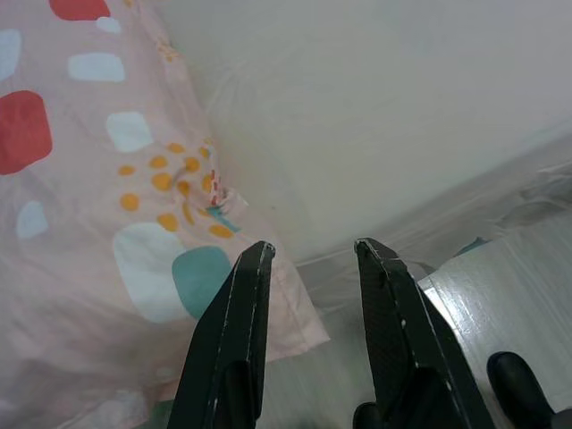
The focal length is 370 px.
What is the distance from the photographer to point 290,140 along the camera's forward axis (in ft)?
1.18

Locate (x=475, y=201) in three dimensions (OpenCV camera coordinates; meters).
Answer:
(0.176, -0.005, 0.340)

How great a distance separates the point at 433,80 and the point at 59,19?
0.34m

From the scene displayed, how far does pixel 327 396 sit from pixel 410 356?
27.86 inches

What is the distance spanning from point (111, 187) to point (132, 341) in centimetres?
10.8

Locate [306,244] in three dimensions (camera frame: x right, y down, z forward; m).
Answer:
(0.016, 0.034, 0.334)

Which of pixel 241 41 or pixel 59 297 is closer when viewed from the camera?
pixel 59 297

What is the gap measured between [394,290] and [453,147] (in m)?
0.29

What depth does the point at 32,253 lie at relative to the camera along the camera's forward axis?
23.4 centimetres

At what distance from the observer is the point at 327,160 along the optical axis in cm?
34.7

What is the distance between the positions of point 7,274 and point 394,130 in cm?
32.6

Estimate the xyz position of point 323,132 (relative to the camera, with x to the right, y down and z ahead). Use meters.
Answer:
(0.035, -0.073, 0.356)

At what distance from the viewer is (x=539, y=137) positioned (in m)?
0.32

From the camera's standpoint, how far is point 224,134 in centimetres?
37.5

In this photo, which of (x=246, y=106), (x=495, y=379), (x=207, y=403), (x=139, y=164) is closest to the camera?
(x=207, y=403)

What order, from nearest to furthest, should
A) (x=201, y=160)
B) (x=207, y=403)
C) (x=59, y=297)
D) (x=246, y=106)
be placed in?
1. (x=207, y=403)
2. (x=59, y=297)
3. (x=201, y=160)
4. (x=246, y=106)

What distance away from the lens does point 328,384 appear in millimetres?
697

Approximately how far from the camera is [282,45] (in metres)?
0.40

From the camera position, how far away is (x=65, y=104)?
0.912 ft

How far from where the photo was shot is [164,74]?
34.6 cm

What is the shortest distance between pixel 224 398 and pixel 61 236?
0.713ft

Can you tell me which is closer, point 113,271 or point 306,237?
point 113,271

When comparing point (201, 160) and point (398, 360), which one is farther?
point (201, 160)
